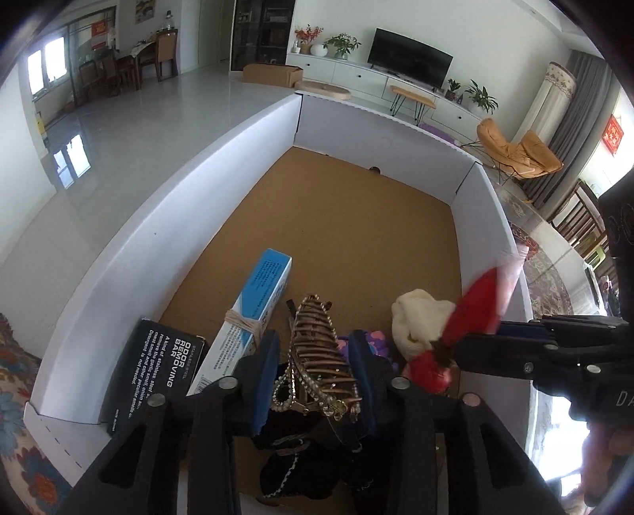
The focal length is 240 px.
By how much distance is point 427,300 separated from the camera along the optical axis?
19.9 centimetres

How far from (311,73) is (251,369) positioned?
3165mm

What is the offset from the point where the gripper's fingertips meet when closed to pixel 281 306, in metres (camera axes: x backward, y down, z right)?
(-0.094, -0.006, -0.026)

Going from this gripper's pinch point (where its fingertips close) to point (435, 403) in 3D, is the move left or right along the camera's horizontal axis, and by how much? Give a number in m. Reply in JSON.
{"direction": "right", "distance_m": 0.045}

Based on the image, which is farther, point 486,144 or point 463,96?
point 463,96

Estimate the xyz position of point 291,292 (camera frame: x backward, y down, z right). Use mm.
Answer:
(-234, 16, -18)

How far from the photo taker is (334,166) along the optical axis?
14.18 inches

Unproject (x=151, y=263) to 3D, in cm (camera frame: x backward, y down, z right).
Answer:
(-15.9, -0.9, -12.1)

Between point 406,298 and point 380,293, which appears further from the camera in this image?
point 380,293

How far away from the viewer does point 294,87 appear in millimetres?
2129

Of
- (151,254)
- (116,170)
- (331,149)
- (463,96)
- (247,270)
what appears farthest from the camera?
(463,96)

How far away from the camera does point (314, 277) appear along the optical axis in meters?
0.25

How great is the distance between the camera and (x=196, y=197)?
18.9 centimetres

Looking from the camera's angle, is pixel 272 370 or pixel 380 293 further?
pixel 380 293

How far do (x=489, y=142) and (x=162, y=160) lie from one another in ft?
8.23

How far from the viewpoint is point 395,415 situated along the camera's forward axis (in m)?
0.07

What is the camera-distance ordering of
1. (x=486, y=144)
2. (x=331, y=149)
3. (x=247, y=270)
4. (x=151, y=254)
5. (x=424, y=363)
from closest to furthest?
(x=424, y=363), (x=151, y=254), (x=247, y=270), (x=331, y=149), (x=486, y=144)

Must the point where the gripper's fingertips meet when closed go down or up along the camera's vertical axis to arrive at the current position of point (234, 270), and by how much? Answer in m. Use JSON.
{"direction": "up", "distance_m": 0.039}

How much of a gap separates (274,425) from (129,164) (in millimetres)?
1871

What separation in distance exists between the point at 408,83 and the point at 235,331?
9.642ft

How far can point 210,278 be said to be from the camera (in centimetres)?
22.4

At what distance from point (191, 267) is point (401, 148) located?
34.6 cm

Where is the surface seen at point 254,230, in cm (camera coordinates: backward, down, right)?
(-26.6, -5.0, -6.2)

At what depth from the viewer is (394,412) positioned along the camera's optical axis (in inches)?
2.65

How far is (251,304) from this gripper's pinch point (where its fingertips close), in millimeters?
60

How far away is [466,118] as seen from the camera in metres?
1.88

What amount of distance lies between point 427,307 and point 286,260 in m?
0.13
